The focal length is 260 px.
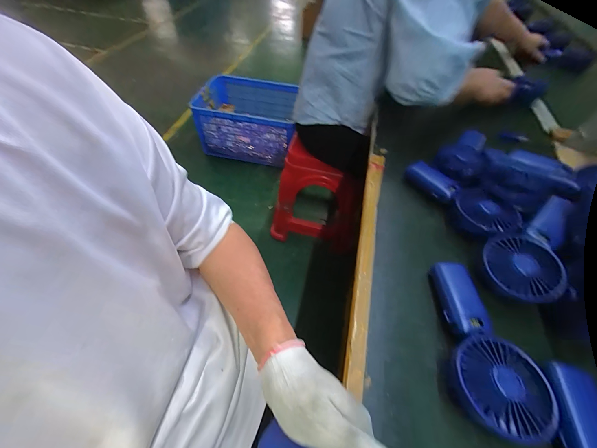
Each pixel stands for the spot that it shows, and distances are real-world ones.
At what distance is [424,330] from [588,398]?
151 mm

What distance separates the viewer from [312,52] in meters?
0.69

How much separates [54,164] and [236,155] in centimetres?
143.6

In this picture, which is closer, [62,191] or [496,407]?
[62,191]

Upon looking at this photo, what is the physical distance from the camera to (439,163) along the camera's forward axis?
0.46 metres

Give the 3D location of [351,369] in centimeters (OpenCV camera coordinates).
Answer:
(6.0, 16.4, 28.9)

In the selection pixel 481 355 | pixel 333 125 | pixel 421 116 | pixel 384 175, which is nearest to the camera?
pixel 481 355

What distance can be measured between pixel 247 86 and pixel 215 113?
10.04 inches

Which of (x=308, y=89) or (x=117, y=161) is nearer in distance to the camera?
(x=117, y=161)

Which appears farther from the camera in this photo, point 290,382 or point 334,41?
point 334,41

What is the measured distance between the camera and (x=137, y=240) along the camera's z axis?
22.8 cm

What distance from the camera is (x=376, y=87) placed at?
61.7 centimetres

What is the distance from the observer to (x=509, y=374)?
25.4 cm

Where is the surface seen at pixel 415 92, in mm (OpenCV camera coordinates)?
(232, -261, 508)

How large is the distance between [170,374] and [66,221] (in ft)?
0.59

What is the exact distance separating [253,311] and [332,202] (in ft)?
3.59

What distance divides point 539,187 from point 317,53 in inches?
22.90

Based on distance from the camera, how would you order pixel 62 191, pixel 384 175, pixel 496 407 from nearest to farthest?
pixel 62 191, pixel 496 407, pixel 384 175

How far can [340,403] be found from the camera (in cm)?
19.0

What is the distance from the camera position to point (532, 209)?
39.5 centimetres

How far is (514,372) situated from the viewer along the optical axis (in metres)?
0.25

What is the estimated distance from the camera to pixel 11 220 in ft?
0.46

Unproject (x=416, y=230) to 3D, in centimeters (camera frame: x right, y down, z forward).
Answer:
(18.9, 1.0, 41.2)
